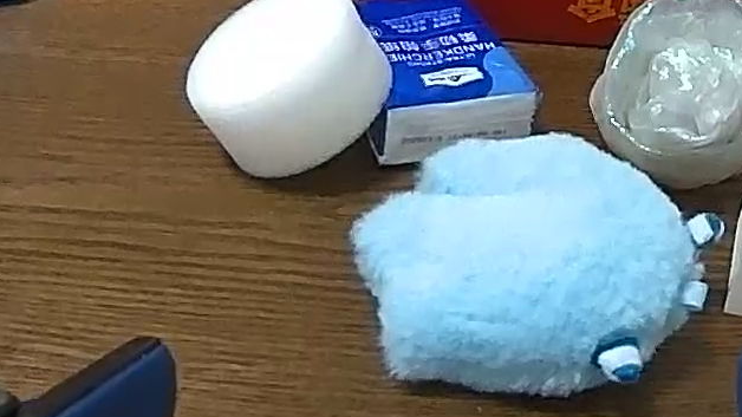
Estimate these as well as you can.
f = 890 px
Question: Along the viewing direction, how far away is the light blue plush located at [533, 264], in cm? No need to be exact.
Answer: 20

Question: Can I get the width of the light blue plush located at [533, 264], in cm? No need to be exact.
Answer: 9

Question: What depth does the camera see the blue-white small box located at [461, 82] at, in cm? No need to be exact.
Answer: 28

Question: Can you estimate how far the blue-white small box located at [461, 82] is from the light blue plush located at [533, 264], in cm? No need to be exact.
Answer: 10

